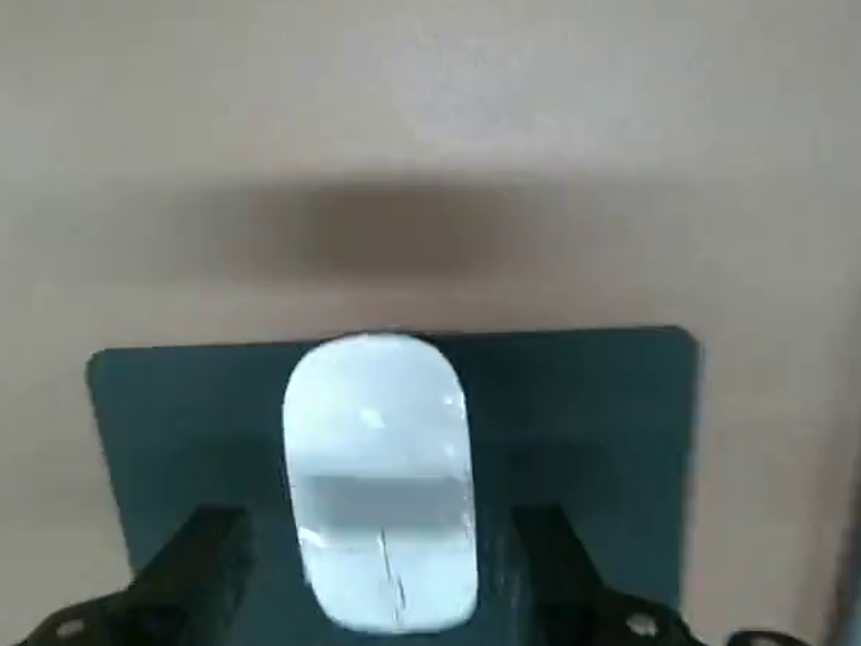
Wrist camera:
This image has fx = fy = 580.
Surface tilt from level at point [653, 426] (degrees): 1 deg
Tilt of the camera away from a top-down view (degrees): 14 deg
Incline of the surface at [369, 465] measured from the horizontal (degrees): 0 deg
